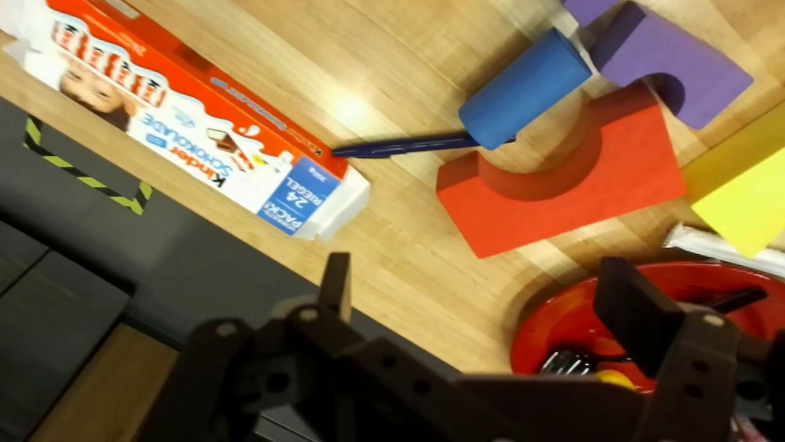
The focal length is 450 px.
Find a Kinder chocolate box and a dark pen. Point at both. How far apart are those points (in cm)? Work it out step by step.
Kinder chocolate box: pixel (184, 128), depth ≈ 32.8 cm
Dark pen: pixel (405, 146), depth ≈ 34.3 cm
Gap across the image ≈ 16.2 cm
Depth gap = 34.3 − 32.8 = 1.5 cm
Distance = √(gap across the image² + depth gap²) = √(16.2² + 1.5²) = 16.3 cm
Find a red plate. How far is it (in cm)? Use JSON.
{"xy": [525, 337], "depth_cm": 43.2}
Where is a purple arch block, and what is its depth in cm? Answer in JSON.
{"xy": [674, 50], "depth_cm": 24.6}
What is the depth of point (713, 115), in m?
0.26
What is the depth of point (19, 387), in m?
1.60
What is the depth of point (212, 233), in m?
1.75
